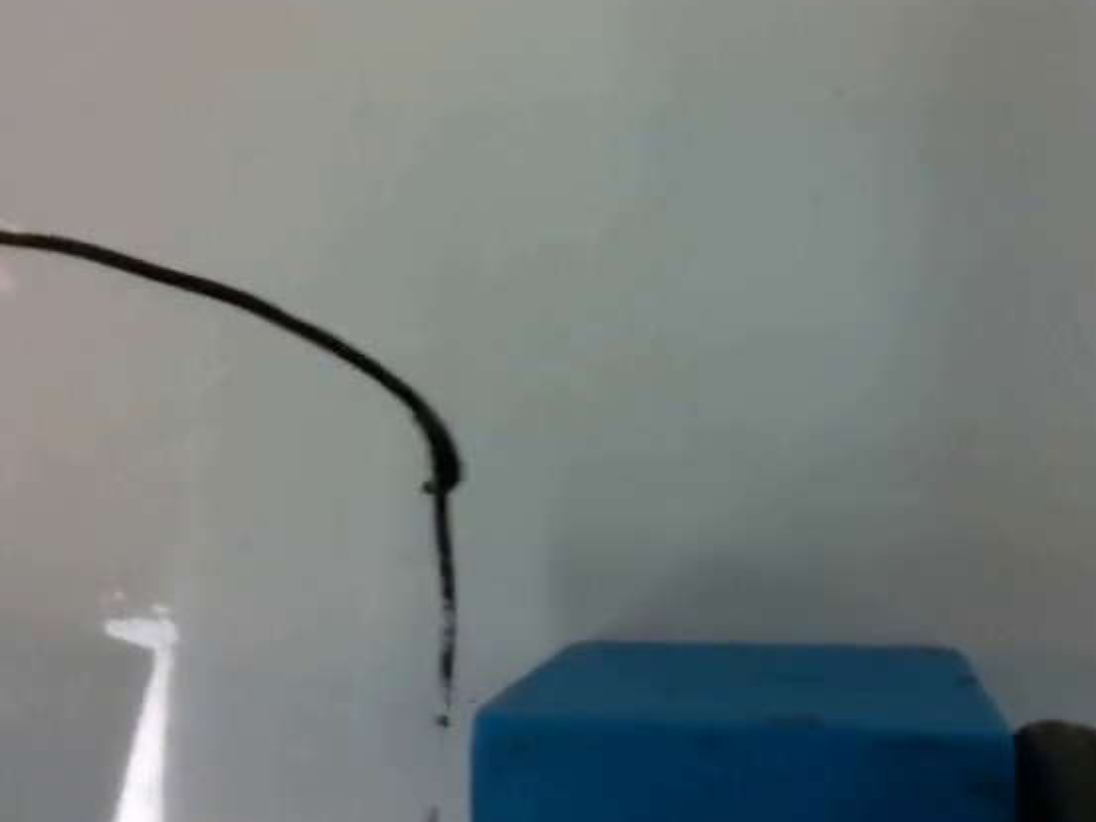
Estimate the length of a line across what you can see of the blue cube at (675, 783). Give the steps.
Real size ~ 4.9 cm
Endpoints: (472, 783), (1013, 783)
Size in pixels = 1013 - 472 = 541 px
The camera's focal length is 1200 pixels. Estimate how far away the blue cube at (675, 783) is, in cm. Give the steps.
Distance = focal length * real size / size in pixels = 1200 * 4.9 / 541 = 10.9 cm
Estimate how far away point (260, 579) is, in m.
0.173
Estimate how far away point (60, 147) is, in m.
0.177
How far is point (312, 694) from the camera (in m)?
0.172
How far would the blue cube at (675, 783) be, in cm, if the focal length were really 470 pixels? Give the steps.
Distance = focal length * real size / size in pixels = 470 * 4.9 / 541 = 4.3 cm
